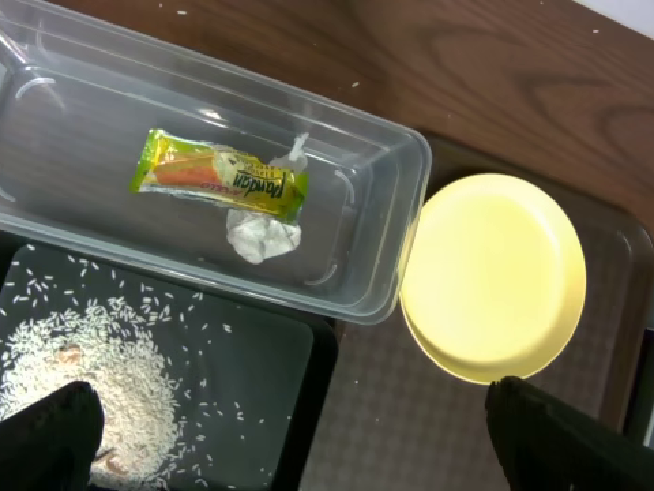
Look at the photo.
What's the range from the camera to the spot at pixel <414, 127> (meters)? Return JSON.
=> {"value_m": 0.417}
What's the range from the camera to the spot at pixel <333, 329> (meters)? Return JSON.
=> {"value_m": 0.384}
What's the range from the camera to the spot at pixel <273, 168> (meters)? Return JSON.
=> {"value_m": 0.332}
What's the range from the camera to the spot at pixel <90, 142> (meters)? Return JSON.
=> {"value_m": 0.342}
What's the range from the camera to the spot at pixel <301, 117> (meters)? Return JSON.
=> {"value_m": 0.345}
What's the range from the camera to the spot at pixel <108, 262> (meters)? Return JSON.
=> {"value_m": 0.343}
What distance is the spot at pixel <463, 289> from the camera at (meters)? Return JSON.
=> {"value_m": 0.417}
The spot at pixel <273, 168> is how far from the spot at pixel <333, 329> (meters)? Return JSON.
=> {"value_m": 0.148}
